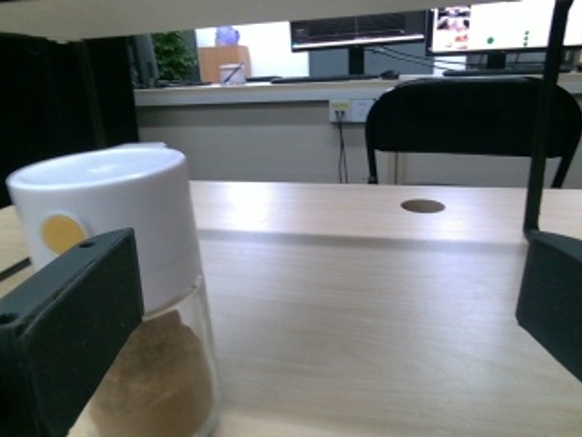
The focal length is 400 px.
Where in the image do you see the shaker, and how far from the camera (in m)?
(162, 377), 0.151 m

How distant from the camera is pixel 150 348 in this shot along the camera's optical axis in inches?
5.68

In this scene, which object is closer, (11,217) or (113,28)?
(113,28)

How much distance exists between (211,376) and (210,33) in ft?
15.91

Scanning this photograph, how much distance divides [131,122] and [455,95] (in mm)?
1091

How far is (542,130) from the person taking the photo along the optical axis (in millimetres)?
343

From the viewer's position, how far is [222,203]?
516mm

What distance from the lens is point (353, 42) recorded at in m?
1.74

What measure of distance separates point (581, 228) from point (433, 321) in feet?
0.77

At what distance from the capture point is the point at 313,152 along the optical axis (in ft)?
5.23

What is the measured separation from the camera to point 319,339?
248 millimetres

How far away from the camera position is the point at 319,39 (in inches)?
69.61

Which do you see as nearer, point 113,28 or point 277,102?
point 113,28

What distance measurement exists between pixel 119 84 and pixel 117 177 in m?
1.43

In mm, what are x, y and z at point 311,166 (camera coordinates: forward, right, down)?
(1616, 86, -212)

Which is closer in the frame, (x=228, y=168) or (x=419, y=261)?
(x=419, y=261)

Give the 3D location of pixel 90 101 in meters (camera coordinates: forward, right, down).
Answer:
(0.439, -0.224, -0.131)

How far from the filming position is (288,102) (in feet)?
5.08
